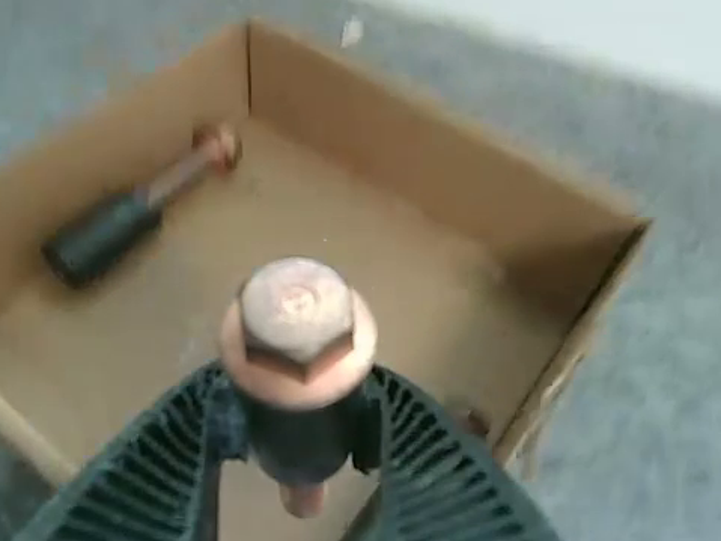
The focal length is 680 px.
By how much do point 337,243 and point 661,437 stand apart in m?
0.121

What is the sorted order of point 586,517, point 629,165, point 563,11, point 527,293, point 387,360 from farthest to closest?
point 563,11
point 629,165
point 527,293
point 387,360
point 586,517

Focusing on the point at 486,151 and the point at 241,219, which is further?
the point at 241,219

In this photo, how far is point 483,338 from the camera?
226 millimetres

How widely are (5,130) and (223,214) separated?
101 millimetres

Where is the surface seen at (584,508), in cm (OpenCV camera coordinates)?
(6.3, 6.7, 19.6)

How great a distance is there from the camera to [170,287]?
8.97 inches

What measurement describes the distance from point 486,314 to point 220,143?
0.378 feet

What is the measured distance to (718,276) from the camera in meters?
0.252

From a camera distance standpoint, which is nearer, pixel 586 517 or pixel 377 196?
pixel 586 517

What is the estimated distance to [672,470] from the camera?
205mm

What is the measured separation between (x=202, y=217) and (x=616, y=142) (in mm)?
177

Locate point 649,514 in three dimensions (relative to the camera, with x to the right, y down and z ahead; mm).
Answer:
(81, 68, 197)

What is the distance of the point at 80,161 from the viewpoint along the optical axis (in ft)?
0.685

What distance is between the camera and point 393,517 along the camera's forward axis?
89mm

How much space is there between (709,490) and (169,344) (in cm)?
16.7

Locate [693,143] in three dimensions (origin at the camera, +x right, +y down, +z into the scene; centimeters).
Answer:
(14.3, -5.5, 29.6)

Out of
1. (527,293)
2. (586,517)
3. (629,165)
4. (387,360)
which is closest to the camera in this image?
(586,517)

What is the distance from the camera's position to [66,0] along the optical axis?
32.5 centimetres

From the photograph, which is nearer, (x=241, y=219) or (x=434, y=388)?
(x=434, y=388)

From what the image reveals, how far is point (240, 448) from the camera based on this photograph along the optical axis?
0.108 metres

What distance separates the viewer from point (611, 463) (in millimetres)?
205

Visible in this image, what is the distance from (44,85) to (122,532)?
0.838 feet
